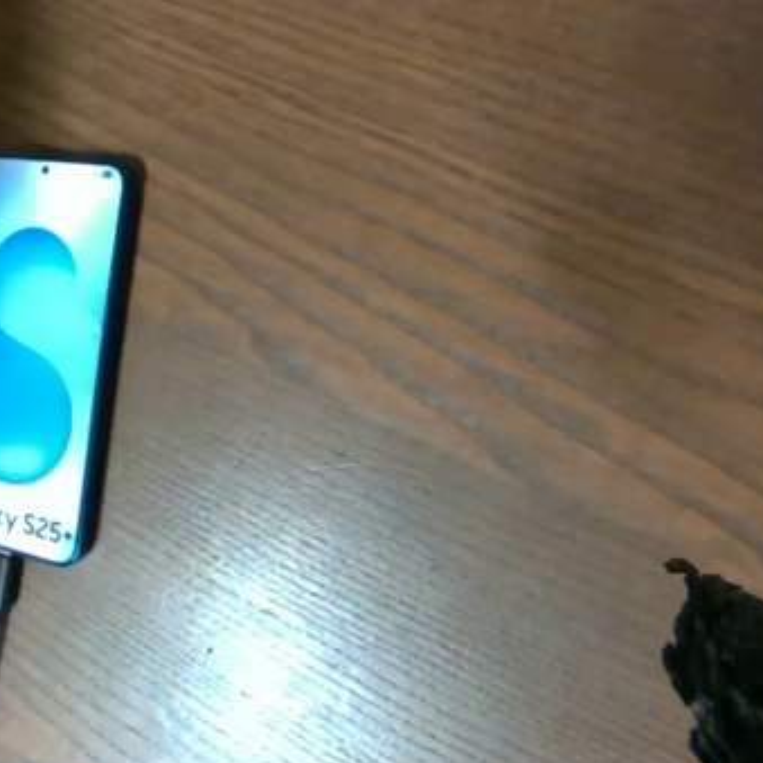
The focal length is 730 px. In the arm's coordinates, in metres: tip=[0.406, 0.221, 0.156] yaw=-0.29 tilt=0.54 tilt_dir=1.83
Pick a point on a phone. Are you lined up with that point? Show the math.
Phone: pixel (55, 201)
Where the gripper would land: (422, 514)
Gap right in the picture ≈ -0.139 m
Gap up in the picture ≈ 0.116 m
Picture right, in the arm's axes = (cos(yaw), sin(yaw)) = (cos(-0.29), sin(-0.29)) = (0.958, -0.286)
Picture up, in the arm's axes = (-sin(yaw), cos(yaw)) = (0.286, 0.958)
Move = gap right × picture right + gap up × picture up = -0.139 × (0.958, -0.286) + 0.116 × (0.286, 0.958) = (-0.100, 0.151) m
Goal = tip + move = (0.406, 0.221) + (-0.100, 0.151) = (0.306, 0.372) m
Length of the move = √((-0.100)² + 0.151²) = 0.181 m
Lined up (within 0.02 m)? 0.181 ≥ 0.02, so no
